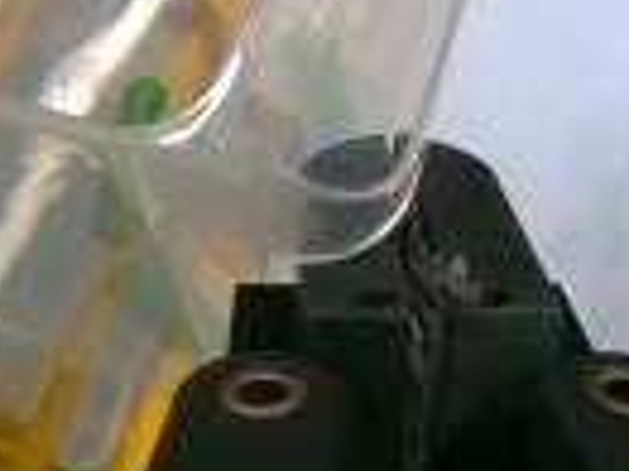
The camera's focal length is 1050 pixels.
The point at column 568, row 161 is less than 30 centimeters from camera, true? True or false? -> False
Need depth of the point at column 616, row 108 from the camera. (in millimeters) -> 400
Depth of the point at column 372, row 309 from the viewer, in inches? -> 3.3
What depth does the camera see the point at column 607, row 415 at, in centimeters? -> 7.3
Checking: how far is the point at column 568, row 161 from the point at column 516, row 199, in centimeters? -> 2.6
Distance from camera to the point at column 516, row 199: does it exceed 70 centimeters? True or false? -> False
